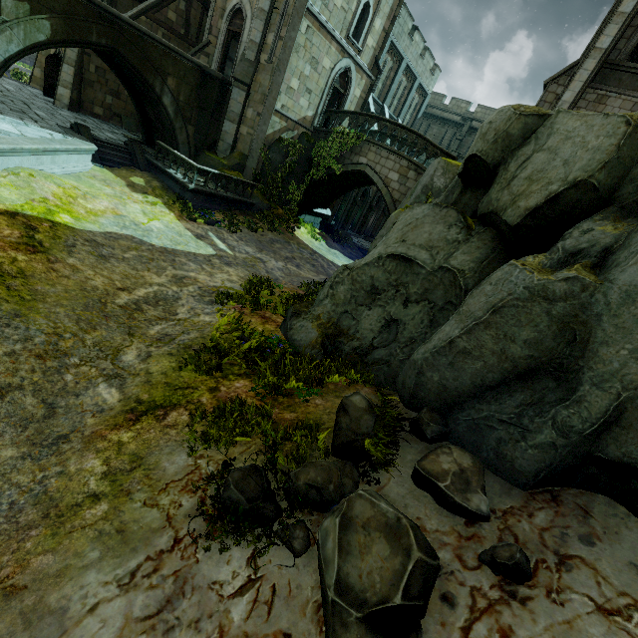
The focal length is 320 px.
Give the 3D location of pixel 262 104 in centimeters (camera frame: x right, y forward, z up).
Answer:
(-315, 1781, 1200)

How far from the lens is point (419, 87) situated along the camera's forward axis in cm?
2962

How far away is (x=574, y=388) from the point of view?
3.53 m

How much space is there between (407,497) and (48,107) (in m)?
24.2

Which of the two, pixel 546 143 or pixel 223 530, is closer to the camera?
pixel 223 530

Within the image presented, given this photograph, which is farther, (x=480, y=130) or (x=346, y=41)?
(x=346, y=41)

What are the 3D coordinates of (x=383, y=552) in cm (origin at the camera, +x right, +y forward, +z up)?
(55, 271, -199)

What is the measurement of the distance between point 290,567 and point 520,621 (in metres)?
1.98

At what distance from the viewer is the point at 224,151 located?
18578 millimetres

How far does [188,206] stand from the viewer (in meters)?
14.6

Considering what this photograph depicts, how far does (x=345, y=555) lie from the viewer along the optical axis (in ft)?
9.16

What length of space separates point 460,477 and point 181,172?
17.7m

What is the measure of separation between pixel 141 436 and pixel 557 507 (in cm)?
534

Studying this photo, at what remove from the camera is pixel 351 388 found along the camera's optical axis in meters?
5.95

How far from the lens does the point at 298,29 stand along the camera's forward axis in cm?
1559

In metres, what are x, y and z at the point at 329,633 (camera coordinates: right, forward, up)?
(0.08, 2.59, -2.55)

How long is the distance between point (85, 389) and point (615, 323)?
24.7 feet

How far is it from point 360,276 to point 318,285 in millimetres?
6346

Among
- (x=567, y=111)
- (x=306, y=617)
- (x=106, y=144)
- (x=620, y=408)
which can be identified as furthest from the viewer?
(x=106, y=144)

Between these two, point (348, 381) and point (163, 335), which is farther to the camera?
point (163, 335)

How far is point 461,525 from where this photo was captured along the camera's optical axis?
3350 mm

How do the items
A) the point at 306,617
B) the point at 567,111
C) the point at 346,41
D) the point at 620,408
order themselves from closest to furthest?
the point at 306,617 → the point at 620,408 → the point at 567,111 → the point at 346,41

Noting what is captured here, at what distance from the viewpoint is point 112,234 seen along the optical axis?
394 inches
